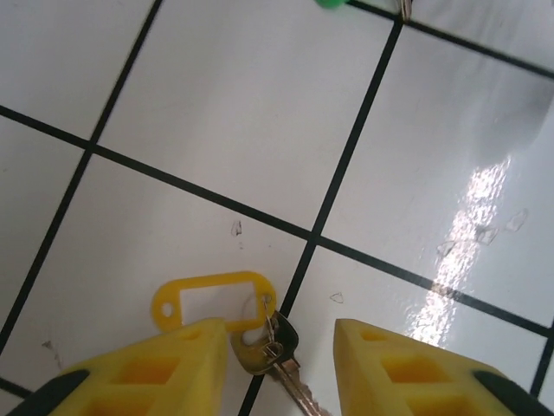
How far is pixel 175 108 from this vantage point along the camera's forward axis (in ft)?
0.47

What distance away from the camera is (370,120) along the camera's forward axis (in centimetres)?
14.0

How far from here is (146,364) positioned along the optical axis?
7.2 centimetres

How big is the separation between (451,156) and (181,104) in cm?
11.3

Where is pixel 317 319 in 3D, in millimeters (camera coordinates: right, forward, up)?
(16, 134, -43)

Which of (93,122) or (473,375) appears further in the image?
(93,122)

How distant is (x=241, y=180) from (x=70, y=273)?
0.08m

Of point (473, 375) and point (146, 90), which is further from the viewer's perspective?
point (146, 90)

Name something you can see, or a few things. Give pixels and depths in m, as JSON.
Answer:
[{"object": "slim metal key", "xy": [291, 374], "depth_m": 0.131}, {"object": "yellow plastic tag", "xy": [211, 302], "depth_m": 0.135}]

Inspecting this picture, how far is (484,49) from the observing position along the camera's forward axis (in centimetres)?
14.2

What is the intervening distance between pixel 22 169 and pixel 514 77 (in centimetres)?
20.9

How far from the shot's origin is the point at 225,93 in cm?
14.3

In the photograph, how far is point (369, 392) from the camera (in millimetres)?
64

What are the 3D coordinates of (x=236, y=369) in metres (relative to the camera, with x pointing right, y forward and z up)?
(-0.015, 0.133, -0.062)

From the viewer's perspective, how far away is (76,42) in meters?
0.15

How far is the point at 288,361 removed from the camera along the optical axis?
0.13 metres

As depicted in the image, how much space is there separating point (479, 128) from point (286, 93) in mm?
81
